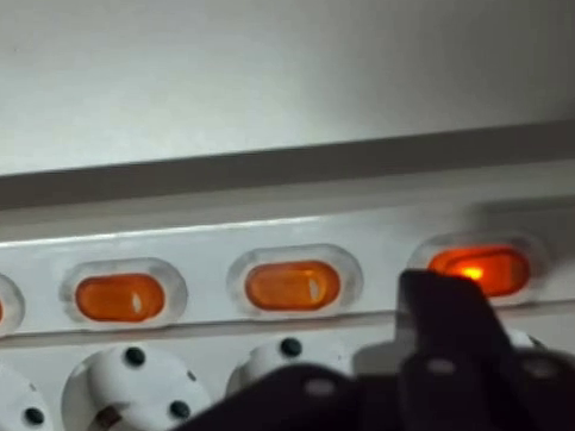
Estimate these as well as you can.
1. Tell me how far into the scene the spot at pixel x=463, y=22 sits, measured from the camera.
21.4 centimetres
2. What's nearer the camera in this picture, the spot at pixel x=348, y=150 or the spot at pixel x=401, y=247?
the spot at pixel x=401, y=247
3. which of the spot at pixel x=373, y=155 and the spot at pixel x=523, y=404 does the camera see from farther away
the spot at pixel x=373, y=155
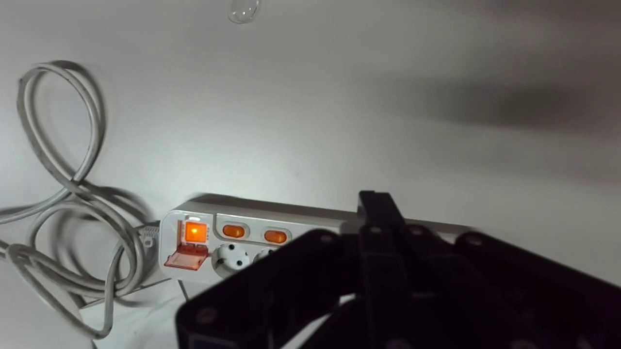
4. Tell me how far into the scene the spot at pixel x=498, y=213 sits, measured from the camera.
36.6 centimetres
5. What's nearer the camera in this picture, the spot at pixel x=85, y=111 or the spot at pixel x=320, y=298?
the spot at pixel x=320, y=298
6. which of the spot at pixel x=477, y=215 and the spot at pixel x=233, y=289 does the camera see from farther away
the spot at pixel x=477, y=215
